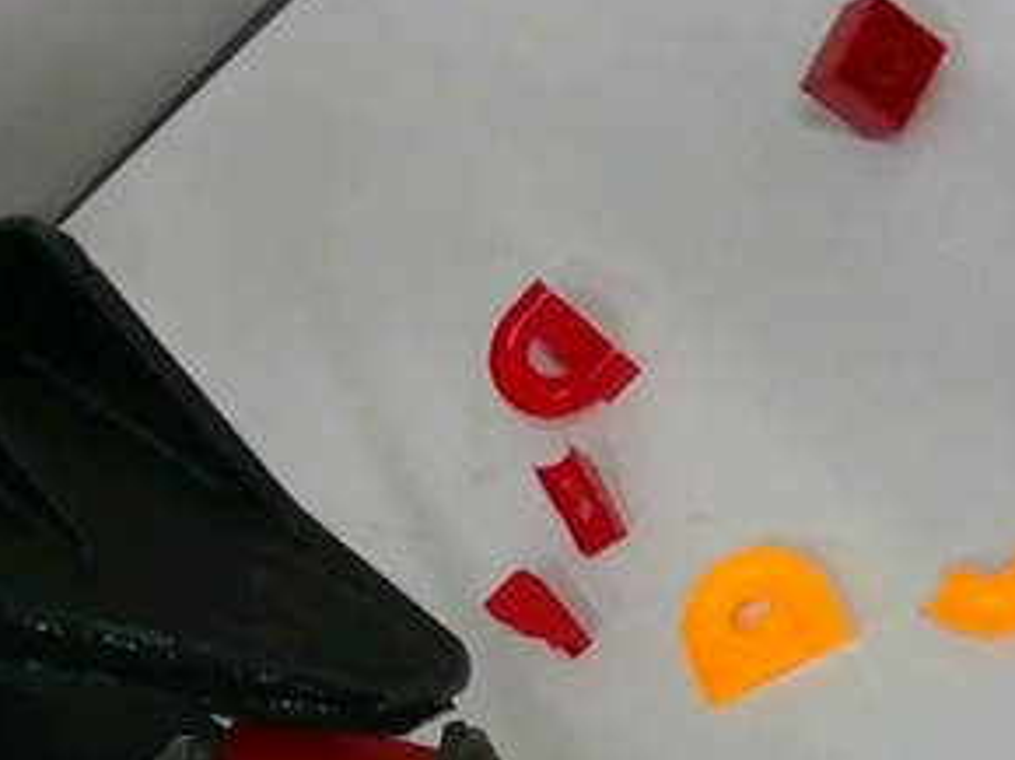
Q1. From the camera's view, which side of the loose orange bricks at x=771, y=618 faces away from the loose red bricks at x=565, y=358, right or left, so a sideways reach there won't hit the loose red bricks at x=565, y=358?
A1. right

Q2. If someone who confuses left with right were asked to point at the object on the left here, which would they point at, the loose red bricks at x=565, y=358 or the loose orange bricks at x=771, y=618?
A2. the loose orange bricks

